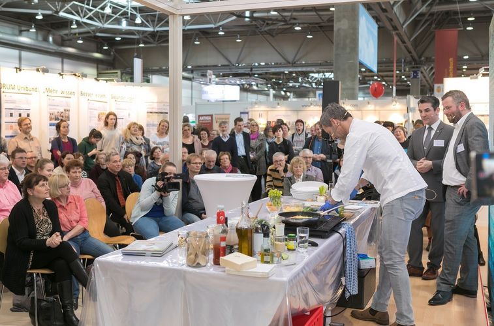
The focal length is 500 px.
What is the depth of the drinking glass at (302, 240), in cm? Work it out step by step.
Edges: (303, 226), (303, 253)
Actual size ≈ 13.9 cm
Size in the image = 253 − 226 = 27 px
Depth = focal length × actual size / size in the image = 500 × 13.9 / 27 = 257.4 cm
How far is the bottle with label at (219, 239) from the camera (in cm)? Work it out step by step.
Edges: (222, 206), (217, 265)
Actual size ≈ 27.0 cm
Size in the image = √((222 − 217)² + (265 − 206)²) = 59 px
Depth = focal length × actual size / size in the image = 500 × 27.0 / 59 = 228.8 cm
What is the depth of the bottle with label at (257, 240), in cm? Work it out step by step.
Edges: (257, 221), (257, 259)
Actual size ≈ 18.1 cm
Size in the image = 259 − 221 = 38 px
Depth = focal length × actual size / size in the image = 500 × 18.1 / 38 = 238.2 cm
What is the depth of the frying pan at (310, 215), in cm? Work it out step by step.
Edges: (278, 214), (342, 205)
Actual size ≈ 39.1 cm
Size in the image = √((342 − 278)² + (214 − 205)²) = 65 px
Depth = focal length × actual size / size in the image = 500 × 39.1 / 65 = 300.8 cm
